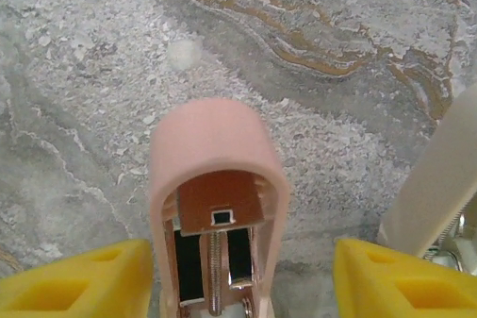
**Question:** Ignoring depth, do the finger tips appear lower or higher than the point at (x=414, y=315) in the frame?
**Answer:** higher

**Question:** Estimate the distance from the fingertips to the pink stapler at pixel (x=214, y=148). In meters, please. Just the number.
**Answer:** 0.051

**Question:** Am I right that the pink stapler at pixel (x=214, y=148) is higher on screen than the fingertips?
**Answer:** yes

